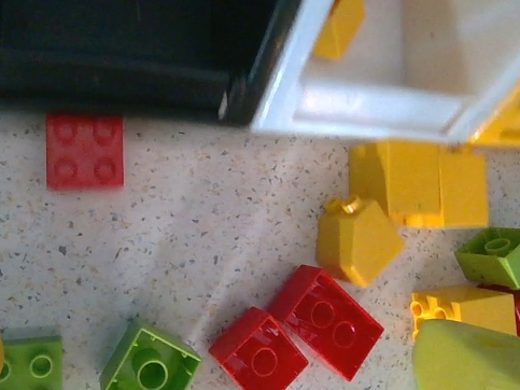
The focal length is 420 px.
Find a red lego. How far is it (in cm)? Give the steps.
Location: (256, 352)
Endpoints: (232, 325), (286, 387)
Span in pixels = sqrt((286 - 232)**2 + (387 - 325)**2) = 82 px
True span ~ 3.6 cm
Depth = focal length * true span / span in pixels = 420 * 3.6 / 82 = 18.4 cm
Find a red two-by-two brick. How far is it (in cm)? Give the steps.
Location: (84, 143)
Endpoints: (46, 152), (122, 152)
Span in pixels = 122 - 46 = 76 px
True span ~ 3.1 cm
Depth = focal length * true span / span in pixels = 420 * 3.1 / 76 = 17.1 cm
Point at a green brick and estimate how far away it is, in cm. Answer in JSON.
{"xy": [151, 368], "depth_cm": 18.1}
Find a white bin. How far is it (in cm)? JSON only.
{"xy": [450, 36], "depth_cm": 20.5}
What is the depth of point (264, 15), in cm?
15.3
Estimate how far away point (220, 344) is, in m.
0.20
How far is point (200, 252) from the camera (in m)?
0.21
